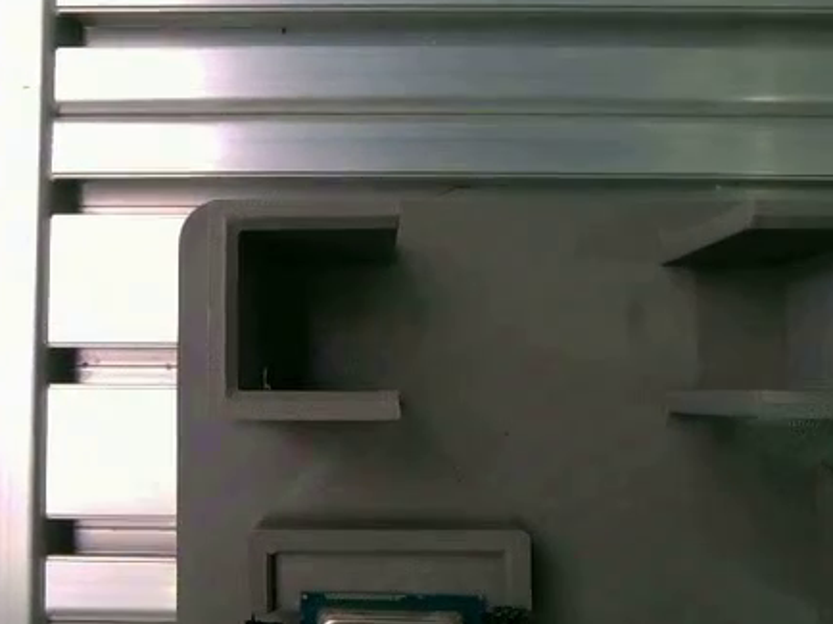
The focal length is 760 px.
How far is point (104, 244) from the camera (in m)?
0.179
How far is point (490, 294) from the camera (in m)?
0.170
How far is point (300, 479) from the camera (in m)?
0.169
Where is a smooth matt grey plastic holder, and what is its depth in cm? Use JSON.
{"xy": [818, 315], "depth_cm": 15.4}
